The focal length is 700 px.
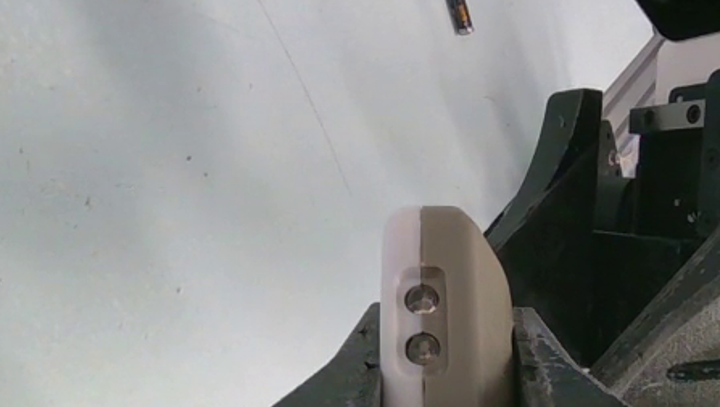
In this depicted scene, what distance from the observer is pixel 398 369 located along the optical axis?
0.104 m

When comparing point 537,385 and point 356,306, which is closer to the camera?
point 537,385

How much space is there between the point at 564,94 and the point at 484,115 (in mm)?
249

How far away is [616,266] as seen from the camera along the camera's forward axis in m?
0.223

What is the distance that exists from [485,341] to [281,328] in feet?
0.921

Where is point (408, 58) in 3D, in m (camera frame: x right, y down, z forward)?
(0.031, -0.089, 0.432)

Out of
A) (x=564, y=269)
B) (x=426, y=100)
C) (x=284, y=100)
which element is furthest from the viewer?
(x=426, y=100)

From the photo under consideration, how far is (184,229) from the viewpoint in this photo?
335mm

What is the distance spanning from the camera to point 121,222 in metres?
0.315

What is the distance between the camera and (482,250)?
113 millimetres

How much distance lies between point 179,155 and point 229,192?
3.1 cm

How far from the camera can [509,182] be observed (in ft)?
1.695

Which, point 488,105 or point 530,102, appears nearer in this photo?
point 488,105

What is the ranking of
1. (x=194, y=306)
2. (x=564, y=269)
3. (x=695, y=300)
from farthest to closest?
(x=194, y=306) → (x=564, y=269) → (x=695, y=300)

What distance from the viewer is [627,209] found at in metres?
0.230

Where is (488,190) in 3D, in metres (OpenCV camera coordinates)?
(0.094, -0.009, 0.498)

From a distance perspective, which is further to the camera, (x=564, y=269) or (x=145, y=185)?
(x=145, y=185)

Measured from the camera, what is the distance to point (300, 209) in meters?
0.381

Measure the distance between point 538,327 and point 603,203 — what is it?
0.122 m

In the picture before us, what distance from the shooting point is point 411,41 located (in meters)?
0.432

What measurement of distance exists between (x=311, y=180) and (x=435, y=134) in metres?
0.107

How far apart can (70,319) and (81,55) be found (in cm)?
10.7

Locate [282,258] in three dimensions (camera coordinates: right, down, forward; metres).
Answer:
(-0.039, 0.029, 0.375)
